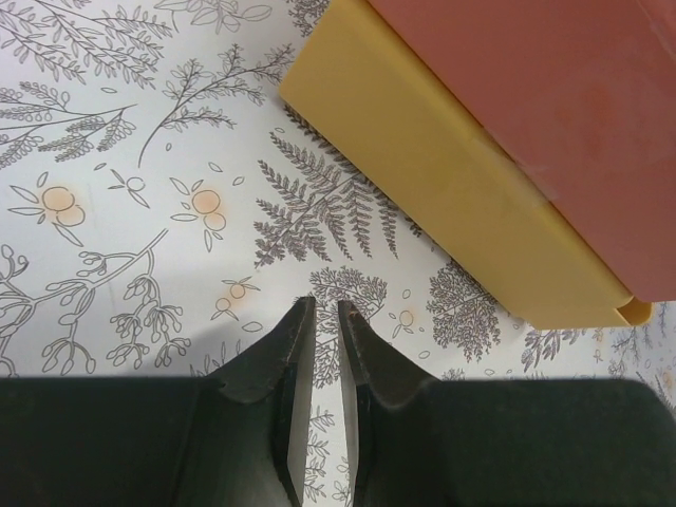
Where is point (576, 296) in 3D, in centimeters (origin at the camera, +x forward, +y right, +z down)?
(21.1, 12.6, 2.0)

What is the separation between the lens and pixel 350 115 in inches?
7.92

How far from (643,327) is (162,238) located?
15.04 inches

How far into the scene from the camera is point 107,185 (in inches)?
6.75

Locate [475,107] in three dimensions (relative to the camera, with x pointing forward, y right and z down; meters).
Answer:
(0.166, 0.059, -0.061)

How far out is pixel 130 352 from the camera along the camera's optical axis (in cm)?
16.2

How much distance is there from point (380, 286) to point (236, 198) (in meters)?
0.089

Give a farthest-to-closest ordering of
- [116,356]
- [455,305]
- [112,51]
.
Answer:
[455,305], [112,51], [116,356]

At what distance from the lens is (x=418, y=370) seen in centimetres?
8.3

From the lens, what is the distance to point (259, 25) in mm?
225

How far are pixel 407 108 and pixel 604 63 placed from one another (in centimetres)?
7.5

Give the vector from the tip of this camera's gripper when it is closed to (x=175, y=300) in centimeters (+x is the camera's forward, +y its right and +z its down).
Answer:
(2.5, -6.4, 0.0)

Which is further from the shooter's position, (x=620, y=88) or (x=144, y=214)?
(x=144, y=214)

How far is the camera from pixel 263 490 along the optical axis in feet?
0.207

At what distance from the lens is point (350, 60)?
176mm

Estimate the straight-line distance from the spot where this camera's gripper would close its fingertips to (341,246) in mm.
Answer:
75

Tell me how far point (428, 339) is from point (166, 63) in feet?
0.642

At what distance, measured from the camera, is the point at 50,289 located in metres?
0.154

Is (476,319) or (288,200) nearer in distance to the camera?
(288,200)

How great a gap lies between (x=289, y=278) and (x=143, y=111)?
0.101 meters

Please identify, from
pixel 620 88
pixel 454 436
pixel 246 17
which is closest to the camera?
pixel 454 436

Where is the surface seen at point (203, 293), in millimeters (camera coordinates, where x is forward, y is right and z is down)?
(181, -55, 16)

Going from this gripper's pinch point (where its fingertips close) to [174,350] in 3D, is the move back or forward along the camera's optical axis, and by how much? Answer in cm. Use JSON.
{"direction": "forward", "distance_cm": 2.1}

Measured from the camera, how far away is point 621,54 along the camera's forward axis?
12.6 cm

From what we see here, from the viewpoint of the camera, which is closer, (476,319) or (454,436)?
(454,436)

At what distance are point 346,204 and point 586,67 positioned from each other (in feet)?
0.406

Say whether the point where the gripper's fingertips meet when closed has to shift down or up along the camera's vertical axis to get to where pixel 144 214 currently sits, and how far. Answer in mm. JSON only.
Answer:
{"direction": "up", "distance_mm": 36}
